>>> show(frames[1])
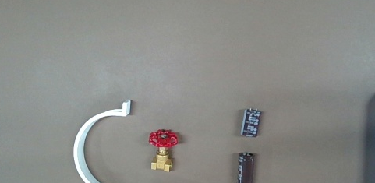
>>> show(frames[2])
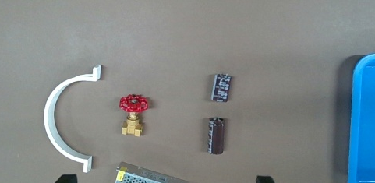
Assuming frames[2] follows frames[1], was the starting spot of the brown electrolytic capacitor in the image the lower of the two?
Yes.

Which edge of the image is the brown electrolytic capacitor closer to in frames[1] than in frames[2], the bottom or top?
Bottom.

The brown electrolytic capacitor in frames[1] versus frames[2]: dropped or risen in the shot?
Dropped.

